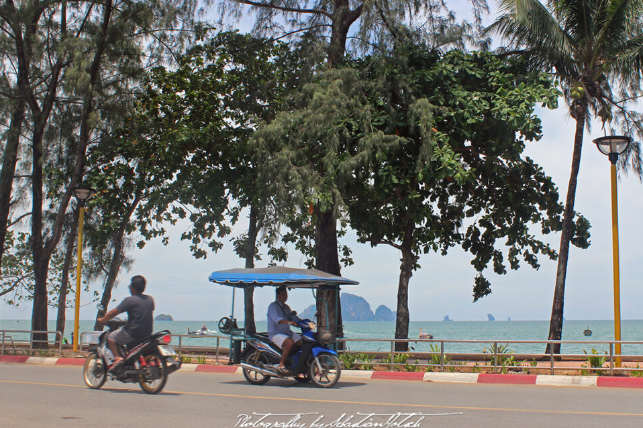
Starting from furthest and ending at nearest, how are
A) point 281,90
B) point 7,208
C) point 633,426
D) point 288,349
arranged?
1. point 7,208
2. point 281,90
3. point 288,349
4. point 633,426

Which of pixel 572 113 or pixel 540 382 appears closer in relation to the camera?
pixel 540 382

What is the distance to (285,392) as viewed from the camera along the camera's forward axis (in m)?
11.5

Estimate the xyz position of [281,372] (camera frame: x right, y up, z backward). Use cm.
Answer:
(-73, -289, -1242)

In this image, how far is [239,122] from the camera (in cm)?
2269

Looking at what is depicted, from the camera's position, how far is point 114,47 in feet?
83.0

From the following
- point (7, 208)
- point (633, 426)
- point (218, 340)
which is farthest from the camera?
point (7, 208)

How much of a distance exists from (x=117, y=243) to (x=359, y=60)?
13.0m

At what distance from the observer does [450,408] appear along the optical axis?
949 centimetres

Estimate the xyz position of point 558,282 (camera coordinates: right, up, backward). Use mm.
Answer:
(6862, -1969, -19595)

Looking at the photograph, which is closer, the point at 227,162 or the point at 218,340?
the point at 218,340

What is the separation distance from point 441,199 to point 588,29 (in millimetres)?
6662

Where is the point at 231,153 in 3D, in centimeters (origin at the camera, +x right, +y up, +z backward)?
(-287, 193, -2183)

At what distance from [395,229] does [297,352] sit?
10.3m

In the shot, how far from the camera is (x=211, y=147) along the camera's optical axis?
22.7 meters

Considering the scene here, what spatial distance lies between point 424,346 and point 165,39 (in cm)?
3802

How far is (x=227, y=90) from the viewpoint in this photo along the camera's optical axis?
2249 cm

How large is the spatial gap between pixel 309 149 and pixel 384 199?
256 centimetres

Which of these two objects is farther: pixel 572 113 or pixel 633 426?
pixel 572 113

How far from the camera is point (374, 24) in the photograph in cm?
2036

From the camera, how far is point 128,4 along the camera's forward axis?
25494 mm

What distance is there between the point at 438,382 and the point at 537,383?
206 cm

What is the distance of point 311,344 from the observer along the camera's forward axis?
12468mm
